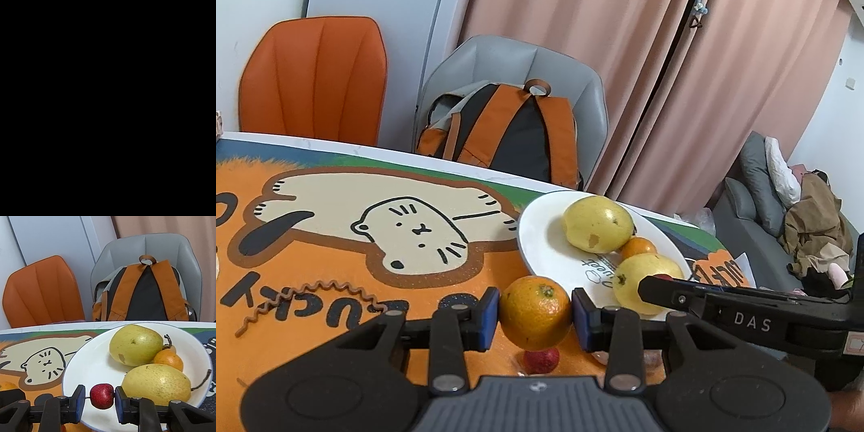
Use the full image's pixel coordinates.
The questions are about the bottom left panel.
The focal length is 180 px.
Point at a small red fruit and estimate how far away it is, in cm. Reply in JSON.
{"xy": [102, 395], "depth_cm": 12.5}
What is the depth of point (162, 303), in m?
0.550
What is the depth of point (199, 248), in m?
1.021
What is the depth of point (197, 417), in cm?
7.4
